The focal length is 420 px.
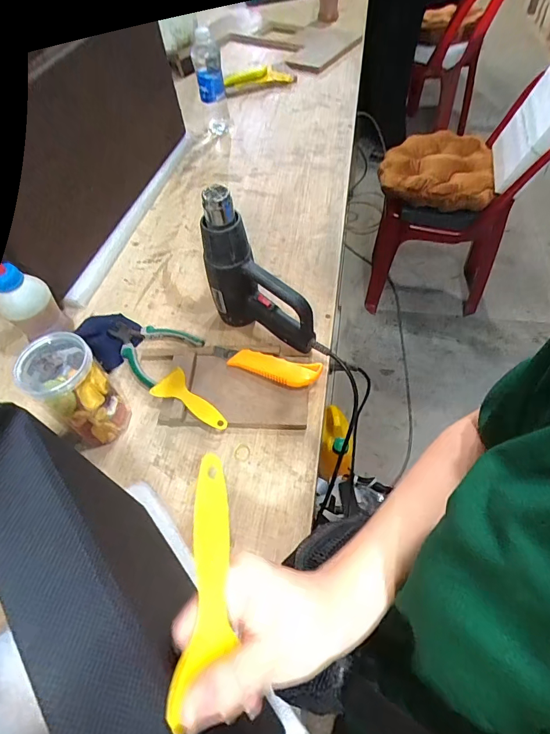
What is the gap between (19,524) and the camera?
219 millimetres

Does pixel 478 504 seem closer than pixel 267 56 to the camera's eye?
Yes

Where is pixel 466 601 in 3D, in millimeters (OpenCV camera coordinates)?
(86, 106, 188)

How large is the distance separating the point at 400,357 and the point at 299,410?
1212 millimetres

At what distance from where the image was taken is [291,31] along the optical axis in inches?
62.39

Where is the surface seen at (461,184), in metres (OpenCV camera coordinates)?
(0.629, -0.614, 1.407)

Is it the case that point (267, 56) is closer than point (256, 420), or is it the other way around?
point (256, 420)

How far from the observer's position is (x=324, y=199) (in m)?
0.901

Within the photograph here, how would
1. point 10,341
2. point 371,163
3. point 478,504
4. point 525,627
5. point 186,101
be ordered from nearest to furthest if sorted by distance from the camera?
point 525,627 < point 478,504 < point 10,341 < point 186,101 < point 371,163

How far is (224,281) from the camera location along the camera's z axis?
0.600 m

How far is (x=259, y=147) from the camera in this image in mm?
1026

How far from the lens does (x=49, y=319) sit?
2.094 feet

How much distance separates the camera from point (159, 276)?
0.776 m

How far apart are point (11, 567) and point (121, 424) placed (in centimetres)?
39.8

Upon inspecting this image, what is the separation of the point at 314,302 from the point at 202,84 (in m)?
0.665

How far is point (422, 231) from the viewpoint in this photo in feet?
4.890

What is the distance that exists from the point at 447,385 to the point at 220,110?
1.213m

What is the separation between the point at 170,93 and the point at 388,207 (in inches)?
34.77

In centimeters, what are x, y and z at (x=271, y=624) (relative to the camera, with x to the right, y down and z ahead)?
(-0.2, 13.8, 22.4)

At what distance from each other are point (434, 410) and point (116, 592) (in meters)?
1.472

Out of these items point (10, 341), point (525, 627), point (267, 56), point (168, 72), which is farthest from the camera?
point (267, 56)

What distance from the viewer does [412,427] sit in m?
1.462

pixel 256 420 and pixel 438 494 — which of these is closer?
pixel 438 494
